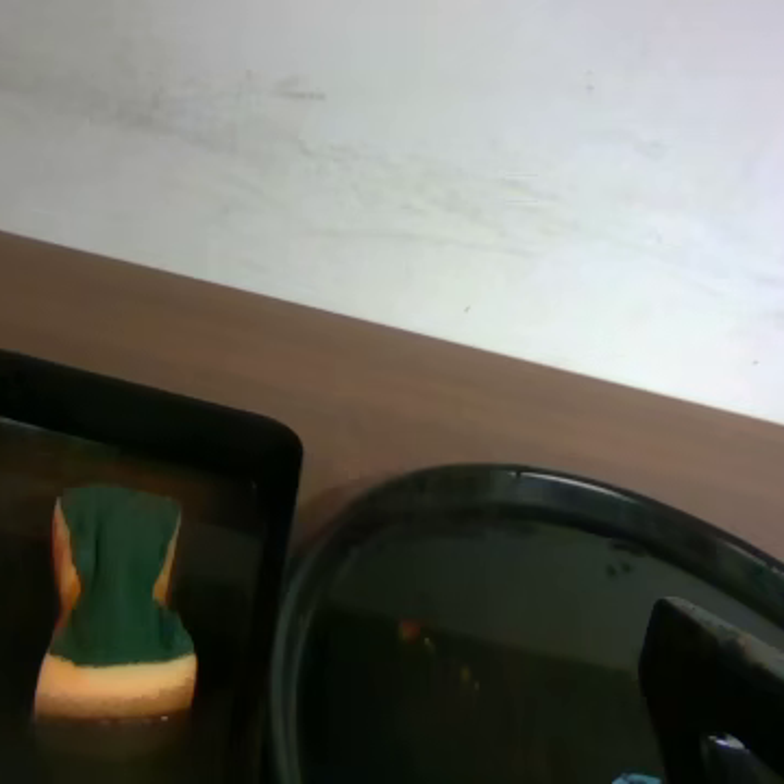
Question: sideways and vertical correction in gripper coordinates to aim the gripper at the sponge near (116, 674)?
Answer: Aligning the claw with the sponge near (116, 674) in the gripper's own frame takes 2.5 inches to the left and 4.7 inches down.

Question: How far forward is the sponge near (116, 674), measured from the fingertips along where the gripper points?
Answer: Roughly 4.1 inches.

